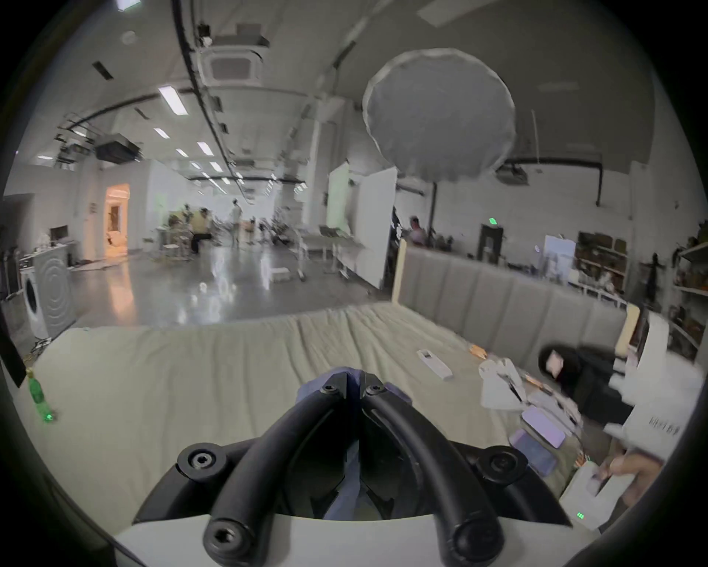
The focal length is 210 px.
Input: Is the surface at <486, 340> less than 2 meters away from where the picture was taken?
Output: yes
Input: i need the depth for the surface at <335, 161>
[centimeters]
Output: 549.0 centimeters
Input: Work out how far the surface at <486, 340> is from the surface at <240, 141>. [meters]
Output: 8.508 meters
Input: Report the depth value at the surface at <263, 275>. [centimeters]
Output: 345.2 centimeters
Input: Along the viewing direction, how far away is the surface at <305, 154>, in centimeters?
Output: 620.3 centimeters
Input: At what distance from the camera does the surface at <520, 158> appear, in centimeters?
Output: 403.3 centimeters
